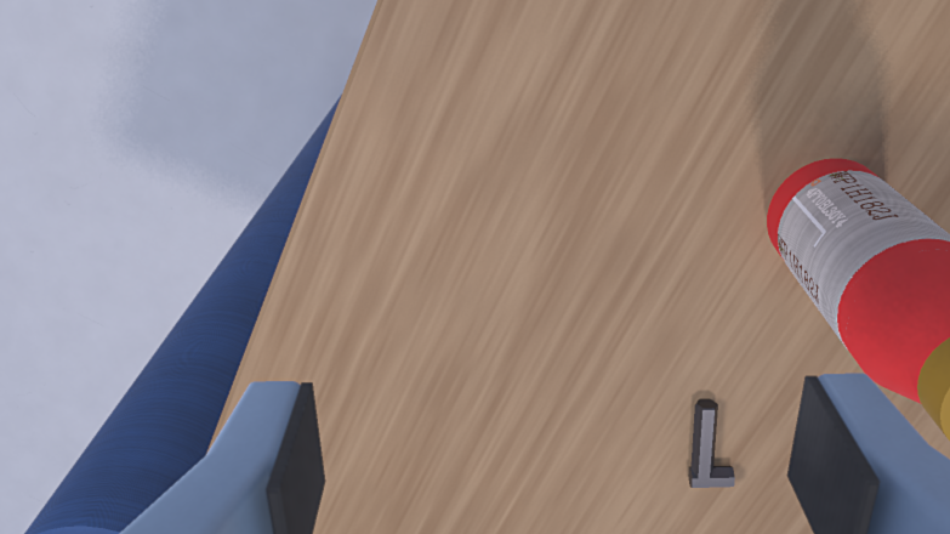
The along-axis distance from the fingertips to the bottle near (897, 294) works out to nine centimetres.
In this camera frame, the fingers aim at the hex key near (705, 449) once they move down.
The vertical component of the spot at (439, 455)'s offset from the gripper axis, in the wrist image, is fifteen centimetres down.
To line the gripper up with the bottle near (897, 294), it needs to move ten centimetres to the right.
The hex key near (705, 449) lies ahead of the gripper tips, along the gripper axis, by eighteen centimetres.
The off-center distance of the hex key near (705, 449) from the gripper centerline is eight centimetres to the right.
